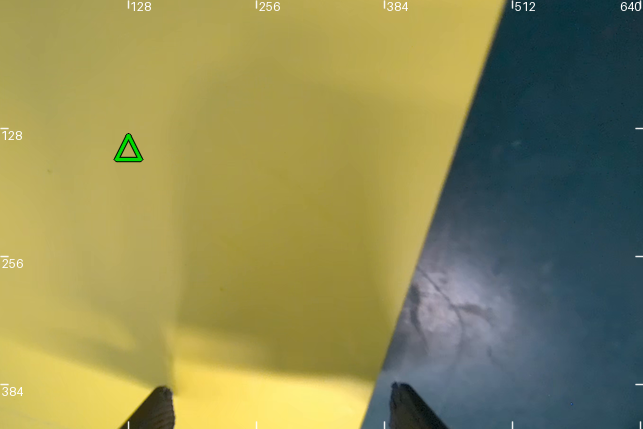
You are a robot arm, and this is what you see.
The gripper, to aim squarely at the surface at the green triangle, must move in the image up.
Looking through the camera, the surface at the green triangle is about 8.6 cm away.
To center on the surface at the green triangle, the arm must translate left.
